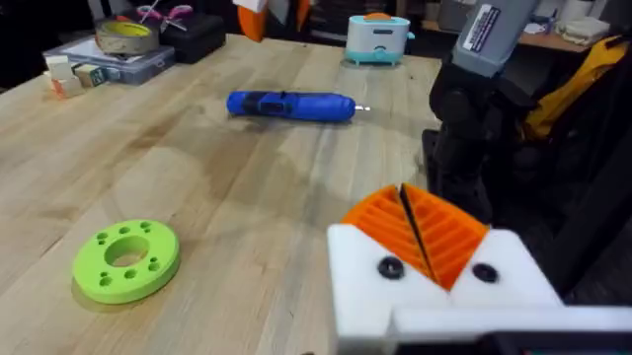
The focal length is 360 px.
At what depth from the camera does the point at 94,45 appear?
0.697m

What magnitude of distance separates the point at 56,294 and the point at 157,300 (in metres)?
0.087

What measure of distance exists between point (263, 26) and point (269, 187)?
20.2 centimetres

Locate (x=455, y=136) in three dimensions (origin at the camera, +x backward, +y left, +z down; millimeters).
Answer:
(-420, -167, -52)

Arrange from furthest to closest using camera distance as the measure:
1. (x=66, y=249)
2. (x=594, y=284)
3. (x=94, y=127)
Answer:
(x=594, y=284) > (x=94, y=127) > (x=66, y=249)

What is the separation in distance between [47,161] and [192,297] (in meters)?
0.303

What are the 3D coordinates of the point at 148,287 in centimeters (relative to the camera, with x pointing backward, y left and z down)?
(-30.9, 14.1, 9.1)

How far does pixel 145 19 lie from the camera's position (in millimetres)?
771

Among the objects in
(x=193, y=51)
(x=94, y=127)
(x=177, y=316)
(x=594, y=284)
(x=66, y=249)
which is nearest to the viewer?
(x=177, y=316)

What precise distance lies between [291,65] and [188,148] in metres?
0.374

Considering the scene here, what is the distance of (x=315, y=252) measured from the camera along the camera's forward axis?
1.204ft

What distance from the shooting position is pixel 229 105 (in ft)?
1.867

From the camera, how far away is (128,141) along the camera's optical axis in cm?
50.8

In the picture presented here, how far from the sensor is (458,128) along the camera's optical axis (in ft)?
1.349

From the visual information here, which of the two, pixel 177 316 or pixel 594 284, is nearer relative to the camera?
pixel 177 316

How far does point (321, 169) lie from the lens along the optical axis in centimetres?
48.5

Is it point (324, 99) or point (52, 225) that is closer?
point (52, 225)

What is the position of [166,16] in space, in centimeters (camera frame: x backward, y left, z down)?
(-78.6, 32.1, -36.1)

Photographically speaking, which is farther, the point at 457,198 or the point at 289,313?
the point at 457,198

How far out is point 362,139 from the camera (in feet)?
1.816

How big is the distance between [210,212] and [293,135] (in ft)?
0.654

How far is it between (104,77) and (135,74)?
6.3 centimetres

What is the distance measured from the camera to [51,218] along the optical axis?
383mm
